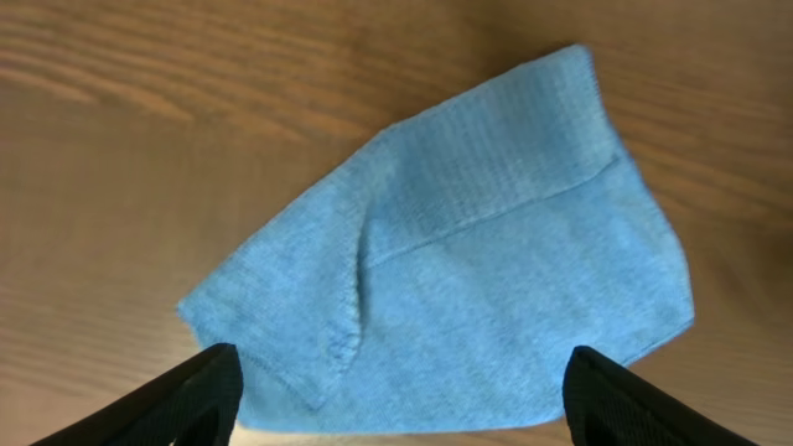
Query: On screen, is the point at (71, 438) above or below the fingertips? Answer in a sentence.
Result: In the camera image, the point at (71, 438) is below the fingertips.
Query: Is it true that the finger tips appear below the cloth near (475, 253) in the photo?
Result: Yes.
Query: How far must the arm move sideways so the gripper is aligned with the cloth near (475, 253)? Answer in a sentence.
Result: The side-to-side move that centers the gripper on the cloth near (475, 253) is 2.0 in right.
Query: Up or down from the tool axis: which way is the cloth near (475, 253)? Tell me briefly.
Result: Move down.
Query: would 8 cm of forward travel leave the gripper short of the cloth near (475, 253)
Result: yes
